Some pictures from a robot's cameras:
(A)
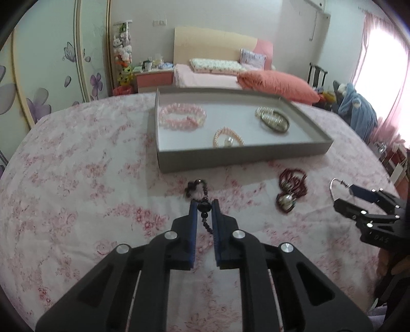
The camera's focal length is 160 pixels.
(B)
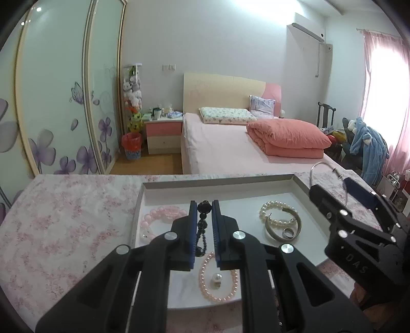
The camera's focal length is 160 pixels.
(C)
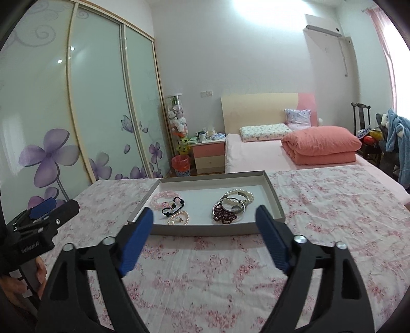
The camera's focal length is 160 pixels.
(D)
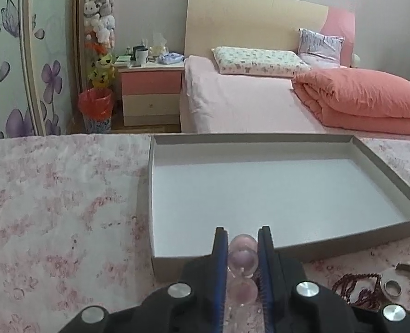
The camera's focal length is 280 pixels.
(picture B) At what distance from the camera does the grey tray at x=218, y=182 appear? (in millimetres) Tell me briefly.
291 mm from the camera.
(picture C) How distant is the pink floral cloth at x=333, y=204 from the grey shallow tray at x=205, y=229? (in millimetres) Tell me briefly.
roughly 303 mm
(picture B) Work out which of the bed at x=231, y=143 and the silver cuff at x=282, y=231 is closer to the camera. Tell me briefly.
Looks like the silver cuff.
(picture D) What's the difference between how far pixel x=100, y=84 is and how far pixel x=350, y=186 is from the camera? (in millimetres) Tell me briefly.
It's 1606 mm deeper.
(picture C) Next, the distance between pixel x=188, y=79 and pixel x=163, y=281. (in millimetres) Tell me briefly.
approx 2408 mm
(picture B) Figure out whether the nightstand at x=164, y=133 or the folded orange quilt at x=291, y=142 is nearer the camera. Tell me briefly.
the folded orange quilt
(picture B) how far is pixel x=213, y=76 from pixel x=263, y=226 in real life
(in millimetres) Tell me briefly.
They're about 2045 mm apart.
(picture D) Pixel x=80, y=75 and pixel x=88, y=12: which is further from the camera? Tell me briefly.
Probably pixel x=80, y=75.
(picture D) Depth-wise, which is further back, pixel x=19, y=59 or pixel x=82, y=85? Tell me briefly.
Farther: pixel x=82, y=85
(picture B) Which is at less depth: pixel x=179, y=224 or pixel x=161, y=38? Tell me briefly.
Pretty sure it's pixel x=179, y=224.
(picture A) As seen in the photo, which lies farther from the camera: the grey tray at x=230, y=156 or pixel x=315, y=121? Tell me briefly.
Pixel x=315, y=121 is the farther one.
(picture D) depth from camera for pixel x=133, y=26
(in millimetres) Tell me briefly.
Roughly 1978 mm.
